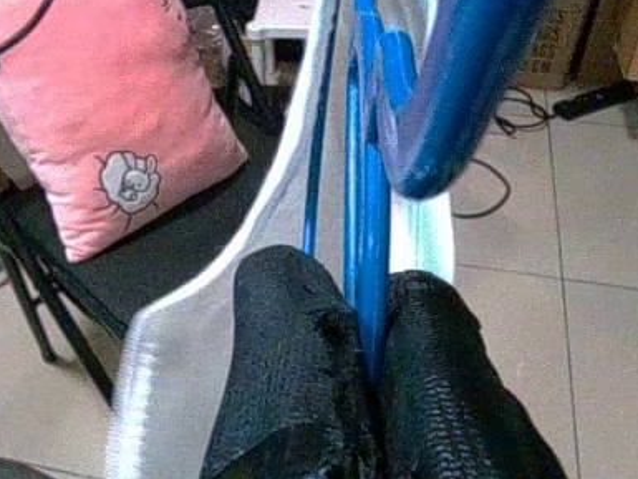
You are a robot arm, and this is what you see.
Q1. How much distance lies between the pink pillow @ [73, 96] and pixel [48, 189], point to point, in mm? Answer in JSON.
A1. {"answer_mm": 126}

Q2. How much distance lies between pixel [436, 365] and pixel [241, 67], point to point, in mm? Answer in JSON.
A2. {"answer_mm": 1058}

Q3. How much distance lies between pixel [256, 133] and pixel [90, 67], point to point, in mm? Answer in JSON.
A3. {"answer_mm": 308}

